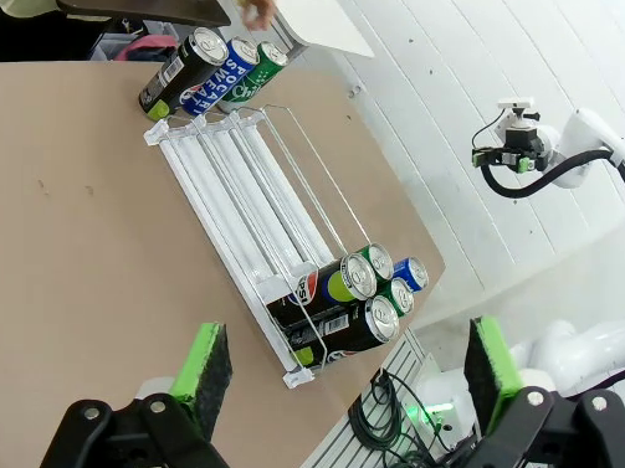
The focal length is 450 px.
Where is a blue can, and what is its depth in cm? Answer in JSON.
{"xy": [245, 57], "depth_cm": 59.1}
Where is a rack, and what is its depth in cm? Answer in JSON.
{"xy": [264, 234], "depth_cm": 63.4}
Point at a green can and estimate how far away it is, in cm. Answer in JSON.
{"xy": [272, 63], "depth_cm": 65.0}
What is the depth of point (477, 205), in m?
1.877
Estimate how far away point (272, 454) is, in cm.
46.6
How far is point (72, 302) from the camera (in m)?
0.395
